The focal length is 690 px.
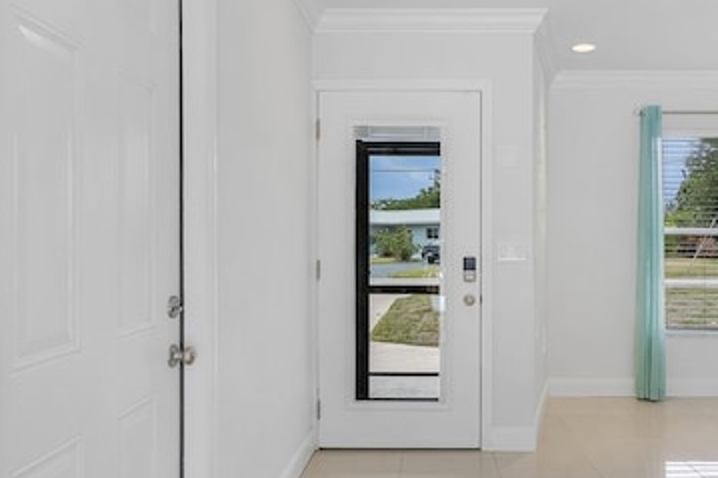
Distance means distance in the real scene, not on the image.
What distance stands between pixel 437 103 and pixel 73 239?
9.55 ft

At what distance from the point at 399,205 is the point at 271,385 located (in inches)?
58.5

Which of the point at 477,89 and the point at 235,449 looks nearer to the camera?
the point at 235,449

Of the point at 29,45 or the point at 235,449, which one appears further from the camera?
the point at 235,449

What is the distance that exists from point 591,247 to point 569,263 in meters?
0.22

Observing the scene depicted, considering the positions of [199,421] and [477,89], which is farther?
[477,89]

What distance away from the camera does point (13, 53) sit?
1291 mm

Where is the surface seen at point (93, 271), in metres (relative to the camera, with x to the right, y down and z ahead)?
(-0.60, 0.07, 1.59)

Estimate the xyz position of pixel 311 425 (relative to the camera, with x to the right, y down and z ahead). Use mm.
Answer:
(-276, 1085, 4009)

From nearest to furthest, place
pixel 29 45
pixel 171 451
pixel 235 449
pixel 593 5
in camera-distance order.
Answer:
pixel 29 45 < pixel 171 451 < pixel 235 449 < pixel 593 5

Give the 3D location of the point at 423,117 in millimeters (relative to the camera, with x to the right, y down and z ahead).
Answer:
(383, -721, 4086)

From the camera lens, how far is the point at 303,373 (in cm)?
384

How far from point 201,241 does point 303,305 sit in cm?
173

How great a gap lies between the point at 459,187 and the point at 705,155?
8.56 ft

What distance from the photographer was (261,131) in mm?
2901

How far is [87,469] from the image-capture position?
1563 millimetres

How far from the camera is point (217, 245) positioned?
7.32 feet

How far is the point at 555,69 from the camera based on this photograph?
5.29 m

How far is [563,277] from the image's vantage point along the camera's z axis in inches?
218

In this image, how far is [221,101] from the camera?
7.67 ft

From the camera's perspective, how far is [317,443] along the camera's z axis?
411 centimetres

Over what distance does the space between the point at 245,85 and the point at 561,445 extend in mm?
2950

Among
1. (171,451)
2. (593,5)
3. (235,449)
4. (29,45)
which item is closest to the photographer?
(29,45)
